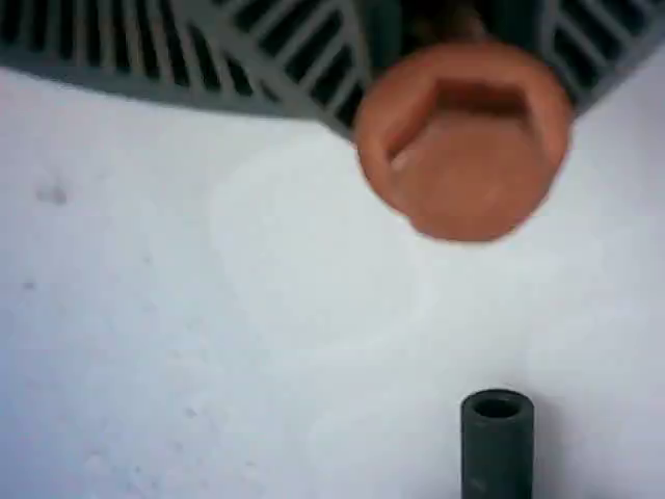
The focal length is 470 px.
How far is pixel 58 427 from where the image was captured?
0.596 ft

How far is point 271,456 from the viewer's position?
202mm

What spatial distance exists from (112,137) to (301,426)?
5.91 inches

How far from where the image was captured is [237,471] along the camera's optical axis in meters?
0.197

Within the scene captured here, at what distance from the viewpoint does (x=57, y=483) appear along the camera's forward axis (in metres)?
0.178

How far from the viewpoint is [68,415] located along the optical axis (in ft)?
0.602

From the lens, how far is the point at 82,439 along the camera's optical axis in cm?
18.3

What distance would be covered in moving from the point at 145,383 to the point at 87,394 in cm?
2.2

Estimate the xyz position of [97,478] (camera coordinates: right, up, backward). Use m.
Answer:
(-0.086, -0.090, -0.182)

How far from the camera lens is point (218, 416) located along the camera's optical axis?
199mm

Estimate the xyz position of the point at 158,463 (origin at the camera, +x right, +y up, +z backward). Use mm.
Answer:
(-65, -87, -189)

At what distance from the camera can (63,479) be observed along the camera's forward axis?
179 mm

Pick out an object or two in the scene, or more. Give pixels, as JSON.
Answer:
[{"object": "copper-coloured bolt", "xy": [462, 139]}]
